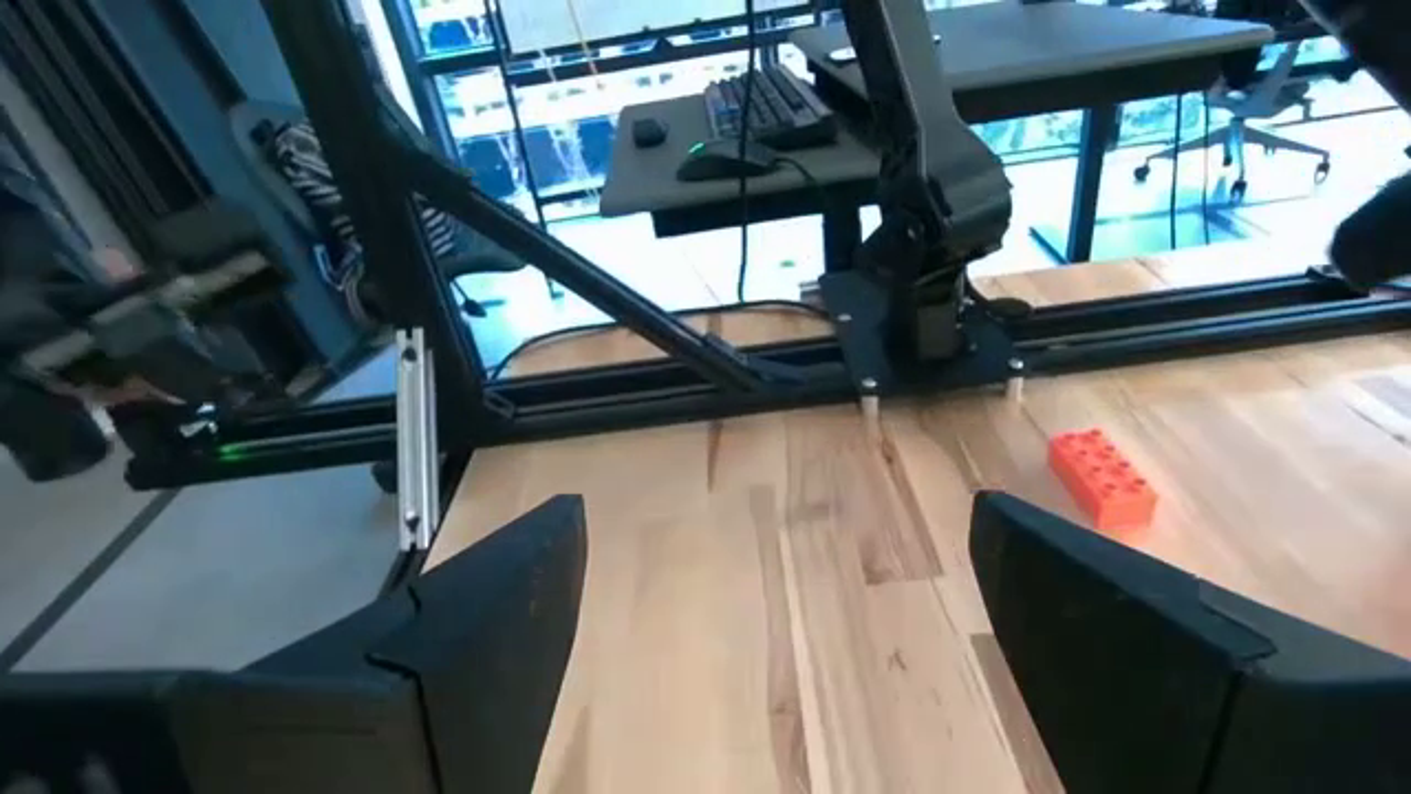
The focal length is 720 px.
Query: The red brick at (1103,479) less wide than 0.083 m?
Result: Yes.
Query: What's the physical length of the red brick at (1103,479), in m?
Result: 0.076 m.
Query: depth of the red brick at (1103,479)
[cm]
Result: 41.0 cm.
